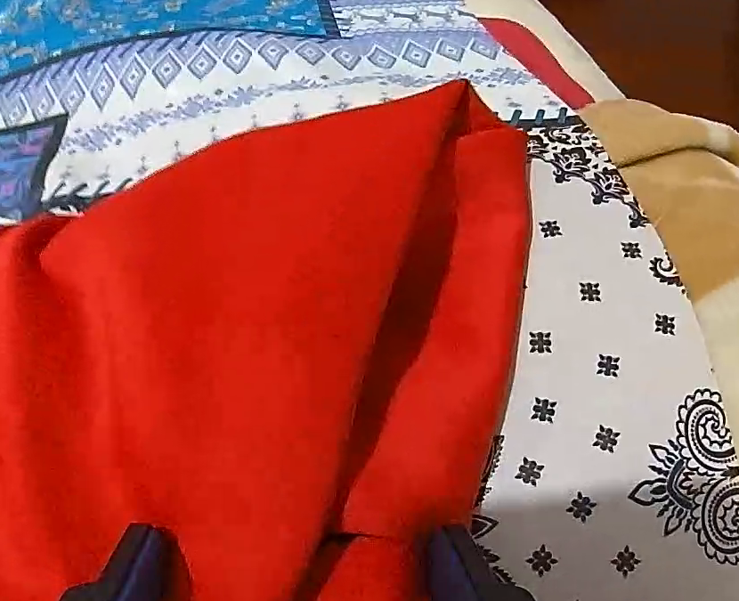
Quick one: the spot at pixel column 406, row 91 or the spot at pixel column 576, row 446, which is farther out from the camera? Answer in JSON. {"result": "spot at pixel column 406, row 91"}
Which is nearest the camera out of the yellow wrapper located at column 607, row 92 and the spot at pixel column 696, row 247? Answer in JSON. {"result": null}
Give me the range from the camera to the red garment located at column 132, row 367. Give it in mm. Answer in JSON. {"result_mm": 113}
